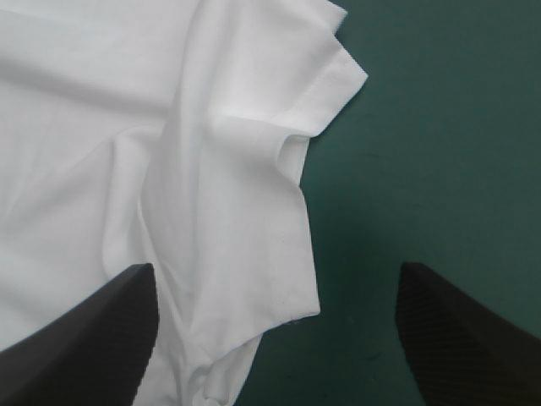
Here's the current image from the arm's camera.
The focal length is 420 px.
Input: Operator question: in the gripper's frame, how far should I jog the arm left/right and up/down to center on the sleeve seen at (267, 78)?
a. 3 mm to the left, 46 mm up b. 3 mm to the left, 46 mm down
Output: a
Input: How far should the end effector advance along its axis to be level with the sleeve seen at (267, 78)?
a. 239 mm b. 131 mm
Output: b
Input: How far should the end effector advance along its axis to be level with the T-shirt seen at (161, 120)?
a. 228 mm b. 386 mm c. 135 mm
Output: c
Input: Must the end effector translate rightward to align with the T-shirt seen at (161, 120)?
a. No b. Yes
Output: a
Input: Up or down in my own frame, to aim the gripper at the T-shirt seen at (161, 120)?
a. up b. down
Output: a
